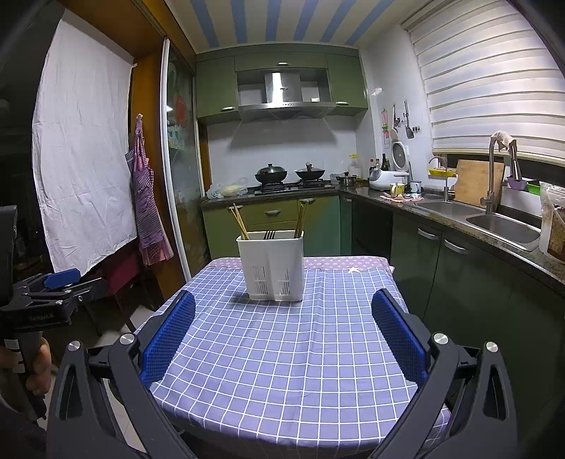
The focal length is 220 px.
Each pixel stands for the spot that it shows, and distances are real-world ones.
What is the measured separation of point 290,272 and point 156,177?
1274 mm

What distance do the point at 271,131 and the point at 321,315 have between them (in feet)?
7.354

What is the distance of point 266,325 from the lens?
1.394ft

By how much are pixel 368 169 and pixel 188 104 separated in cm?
195.7

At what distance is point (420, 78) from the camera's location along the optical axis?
114.1 centimetres

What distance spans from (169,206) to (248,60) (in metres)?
1.646

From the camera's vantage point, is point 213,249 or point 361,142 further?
point 361,142

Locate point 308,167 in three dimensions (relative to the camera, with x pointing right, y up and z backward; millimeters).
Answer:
(255, 600, -1925)

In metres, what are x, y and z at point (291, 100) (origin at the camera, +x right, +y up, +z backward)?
(0.107, 1.345, -1.904)

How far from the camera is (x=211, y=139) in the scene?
7.269ft

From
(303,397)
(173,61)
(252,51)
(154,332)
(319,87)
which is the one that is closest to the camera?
(154,332)

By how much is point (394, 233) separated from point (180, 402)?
120.5 centimetres

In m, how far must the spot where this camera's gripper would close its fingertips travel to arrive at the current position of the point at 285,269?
0.347

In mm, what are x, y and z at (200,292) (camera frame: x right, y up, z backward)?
(-229, -166, -571)

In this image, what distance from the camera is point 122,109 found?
101.8 cm

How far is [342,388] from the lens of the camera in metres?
0.253

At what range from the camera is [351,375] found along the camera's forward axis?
275mm

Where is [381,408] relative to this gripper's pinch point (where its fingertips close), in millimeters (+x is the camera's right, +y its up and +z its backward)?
(138, -206, -74)

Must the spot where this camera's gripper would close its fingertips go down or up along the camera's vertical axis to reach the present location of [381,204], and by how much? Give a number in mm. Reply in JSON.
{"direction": "up", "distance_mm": 206}

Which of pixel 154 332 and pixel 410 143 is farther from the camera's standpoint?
pixel 410 143

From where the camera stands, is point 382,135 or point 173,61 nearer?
point 173,61

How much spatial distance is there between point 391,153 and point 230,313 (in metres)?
1.882

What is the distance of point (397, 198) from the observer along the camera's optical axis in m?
1.166

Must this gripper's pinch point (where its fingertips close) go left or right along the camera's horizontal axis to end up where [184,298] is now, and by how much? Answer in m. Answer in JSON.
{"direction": "left", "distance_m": 0.052}

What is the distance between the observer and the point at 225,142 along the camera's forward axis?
2.236 meters

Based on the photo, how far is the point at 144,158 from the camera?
47.17 inches

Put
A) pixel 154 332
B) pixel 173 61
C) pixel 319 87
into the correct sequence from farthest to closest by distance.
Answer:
pixel 319 87 > pixel 173 61 > pixel 154 332
